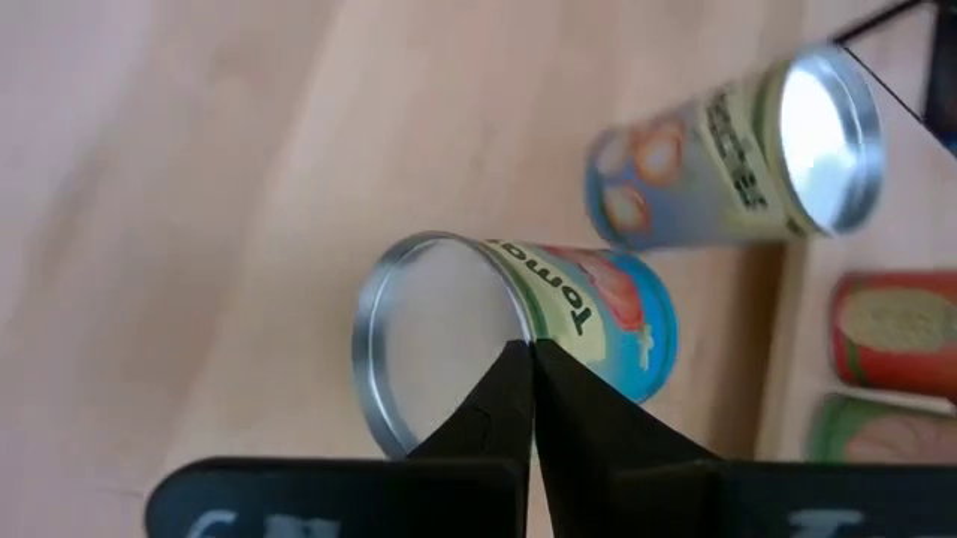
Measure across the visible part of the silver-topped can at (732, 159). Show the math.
Real size ≈ 5.9 cm
Edge pixels: (708, 96), (764, 240)
Apparent size = √((764 - 708)² + (240 - 96)²) = 155 px
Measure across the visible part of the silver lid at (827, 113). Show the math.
Real size ≈ 6.7 cm
Edge pixels: (818, 48), (844, 231)
Apparent size = √((844 - 818)² + (231 - 48)²) = 185 px
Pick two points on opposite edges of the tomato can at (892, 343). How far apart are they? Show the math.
Real size ≈ 6.0 cm
Edge pixels: (892, 272), (892, 389)
Apparent size = 389 - 272 = 117 px
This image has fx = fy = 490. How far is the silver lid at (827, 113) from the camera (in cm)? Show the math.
Distance from the camera = focal length × real size / apparent size = 490 × 6.7 / 185 = 17.7 cm
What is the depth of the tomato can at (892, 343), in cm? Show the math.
Distance from the camera = focal length × real size / apparent size = 490 × 6.0 / 117 = 25.1 cm
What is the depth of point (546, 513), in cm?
22.2
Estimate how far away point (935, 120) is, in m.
0.435
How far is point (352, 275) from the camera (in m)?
0.184
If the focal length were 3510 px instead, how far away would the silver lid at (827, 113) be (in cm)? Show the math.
Distance from the camera = focal length × real size / apparent size = 3510 × 6.7 / 185 = 127.1 cm
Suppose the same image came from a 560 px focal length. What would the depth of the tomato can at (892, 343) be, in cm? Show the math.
Distance from the camera = focal length × real size / apparent size = 560 × 6.0 / 117 = 28.7 cm
